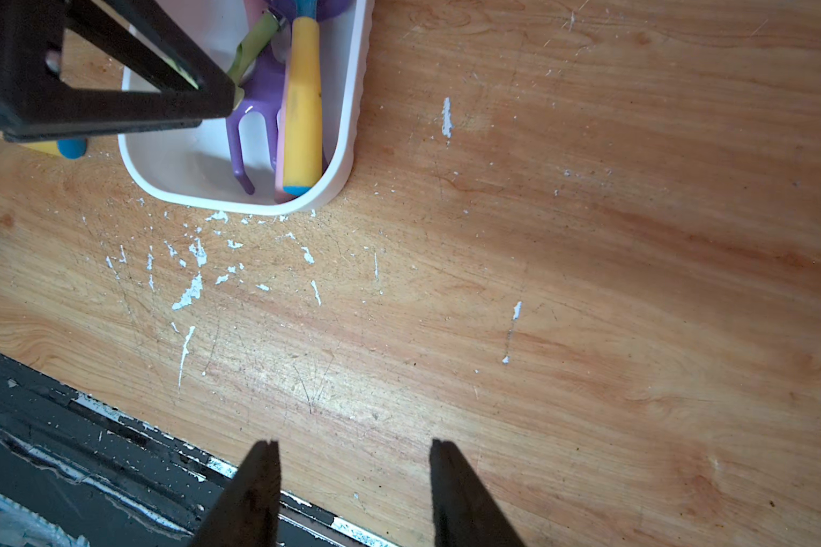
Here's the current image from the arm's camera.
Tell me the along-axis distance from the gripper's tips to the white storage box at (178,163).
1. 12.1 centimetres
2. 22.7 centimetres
2
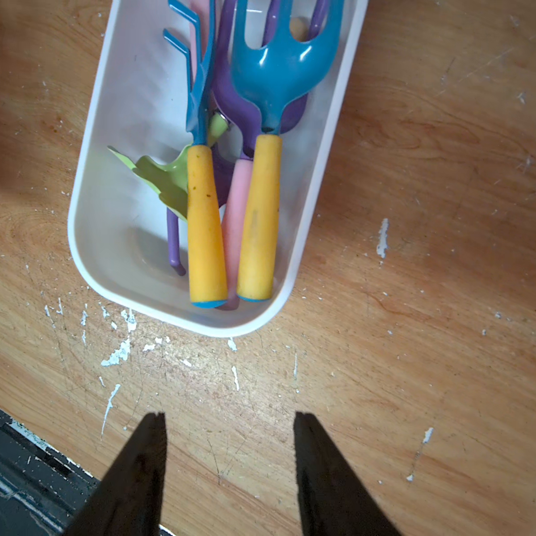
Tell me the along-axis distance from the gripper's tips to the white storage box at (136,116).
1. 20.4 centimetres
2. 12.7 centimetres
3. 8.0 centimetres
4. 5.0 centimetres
1
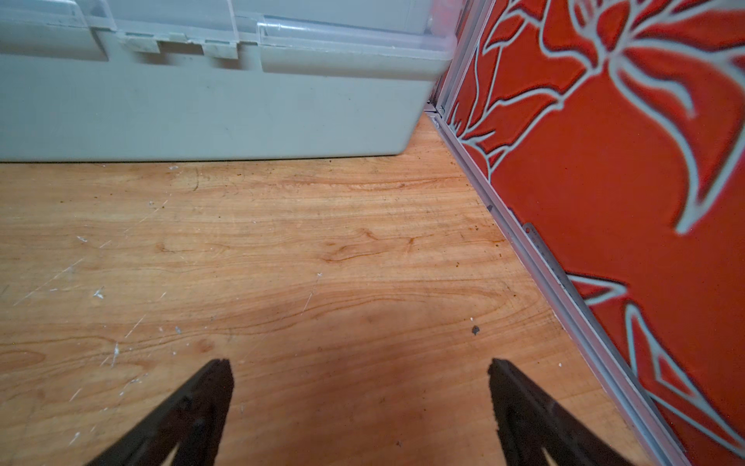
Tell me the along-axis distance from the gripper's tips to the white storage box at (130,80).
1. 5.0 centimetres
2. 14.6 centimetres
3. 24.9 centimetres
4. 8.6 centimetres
2
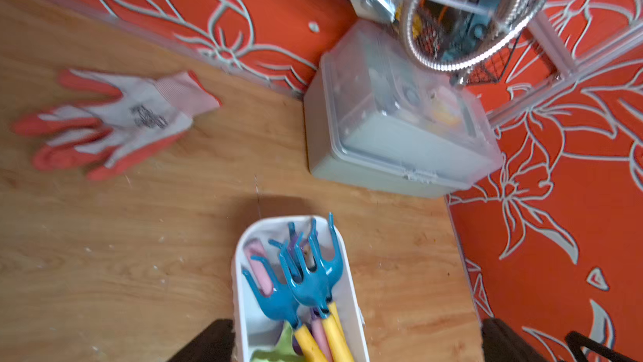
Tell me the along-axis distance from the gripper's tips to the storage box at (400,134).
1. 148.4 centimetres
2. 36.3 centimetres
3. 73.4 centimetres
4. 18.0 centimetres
2
